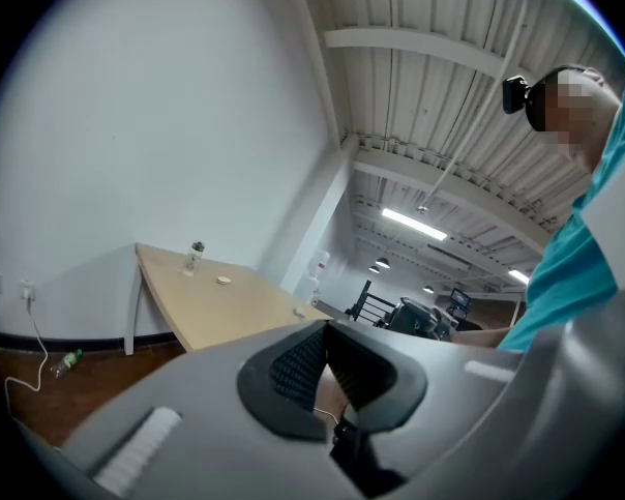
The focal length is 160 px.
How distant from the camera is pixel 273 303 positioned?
894 millimetres

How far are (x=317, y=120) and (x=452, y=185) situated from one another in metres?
1.745

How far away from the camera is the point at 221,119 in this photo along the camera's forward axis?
62.7 centimetres

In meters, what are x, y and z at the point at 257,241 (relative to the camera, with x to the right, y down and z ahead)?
(-0.505, -0.074, 1.385)

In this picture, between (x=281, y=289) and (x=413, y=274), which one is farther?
(x=413, y=274)

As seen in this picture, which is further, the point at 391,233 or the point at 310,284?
the point at 391,233

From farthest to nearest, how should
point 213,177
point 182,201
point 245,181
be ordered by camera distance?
1. point 245,181
2. point 213,177
3. point 182,201

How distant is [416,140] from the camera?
1.356 m

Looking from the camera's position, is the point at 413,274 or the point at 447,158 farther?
the point at 413,274

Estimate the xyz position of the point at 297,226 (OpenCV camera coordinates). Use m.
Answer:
(-0.165, -0.261, 1.697)

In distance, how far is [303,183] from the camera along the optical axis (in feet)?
5.257

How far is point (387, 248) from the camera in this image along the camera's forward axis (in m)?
4.142

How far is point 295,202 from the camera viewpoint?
163.9 centimetres

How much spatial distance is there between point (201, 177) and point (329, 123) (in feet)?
4.608

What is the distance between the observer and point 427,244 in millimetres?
3189

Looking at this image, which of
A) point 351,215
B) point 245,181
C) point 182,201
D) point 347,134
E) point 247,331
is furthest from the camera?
point 351,215

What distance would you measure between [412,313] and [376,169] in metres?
1.991

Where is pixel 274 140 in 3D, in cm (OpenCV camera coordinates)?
(-28.8, -81.8, 100.9)

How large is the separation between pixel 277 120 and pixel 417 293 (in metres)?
5.060

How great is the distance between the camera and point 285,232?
1.716 metres

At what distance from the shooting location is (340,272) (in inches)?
185.48

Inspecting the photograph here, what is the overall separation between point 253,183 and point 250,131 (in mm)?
358

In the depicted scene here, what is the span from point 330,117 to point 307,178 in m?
0.694
